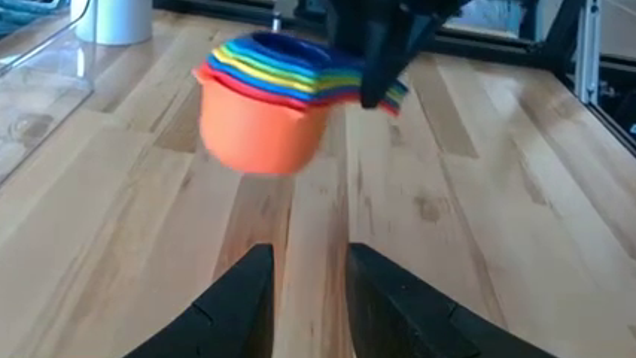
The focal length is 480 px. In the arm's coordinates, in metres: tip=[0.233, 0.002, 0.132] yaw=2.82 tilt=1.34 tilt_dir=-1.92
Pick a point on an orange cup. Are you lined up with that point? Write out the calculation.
Orange cup: pixel (259, 134)
Going straight down, the gripper lands: below the picture
Offset right in the picture ≈ -0.011 m
Offset up in the picture ≈ 0.175 m
Picture right, in the arm's axes = (cos(yaw), sin(yaw)) = (cos(2.82), sin(2.82)) = (-0.949, 0.316)
Picture up, in the arm's axes = (-sin(yaw), cos(yaw)) = (-0.316, -0.949)
Move = offset right × picture right + offset up × picture up = -0.011 × (-0.949, 0.316) + 0.175 × (-0.316, -0.949) = (-0.045, -0.170) m
Target = tip + move = (0.233, 0.002) + (-0.045, -0.170) = (0.188, -0.168) m
Length of the move = √((-0.045)² + (-0.170)²) = 0.176 m
Lined up (within 0.02 m)? 0.176 ≥ 0.02, so no
